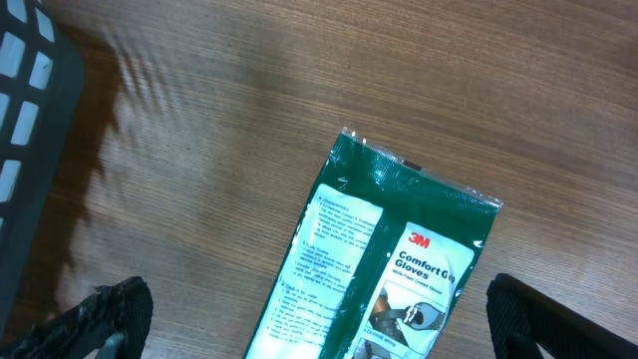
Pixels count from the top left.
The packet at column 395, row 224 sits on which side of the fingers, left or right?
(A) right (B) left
A

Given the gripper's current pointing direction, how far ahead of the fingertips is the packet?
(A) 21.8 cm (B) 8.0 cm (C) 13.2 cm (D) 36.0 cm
C

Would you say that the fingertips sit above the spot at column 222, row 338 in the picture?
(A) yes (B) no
A

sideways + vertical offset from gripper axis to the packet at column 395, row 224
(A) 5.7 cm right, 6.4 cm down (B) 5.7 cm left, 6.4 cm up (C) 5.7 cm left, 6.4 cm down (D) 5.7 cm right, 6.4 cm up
A

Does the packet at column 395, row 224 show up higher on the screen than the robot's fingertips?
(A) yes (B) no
A

